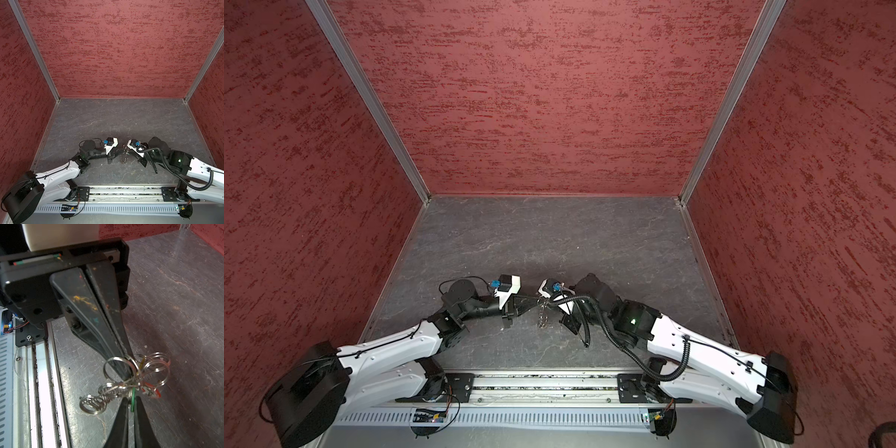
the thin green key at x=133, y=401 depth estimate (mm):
88
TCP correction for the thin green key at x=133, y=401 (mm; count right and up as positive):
[4, 7]
